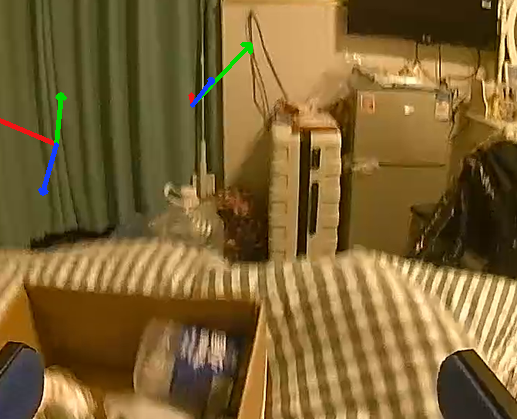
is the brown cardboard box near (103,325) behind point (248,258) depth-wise No.
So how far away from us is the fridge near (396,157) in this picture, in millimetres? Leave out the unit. 1810
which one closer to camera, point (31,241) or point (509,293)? point (509,293)
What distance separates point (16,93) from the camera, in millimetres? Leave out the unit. 1929
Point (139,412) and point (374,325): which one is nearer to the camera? point (139,412)
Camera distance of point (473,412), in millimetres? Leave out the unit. 87
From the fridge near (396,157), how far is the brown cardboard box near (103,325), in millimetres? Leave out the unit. 1594
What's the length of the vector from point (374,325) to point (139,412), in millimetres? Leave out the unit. 214
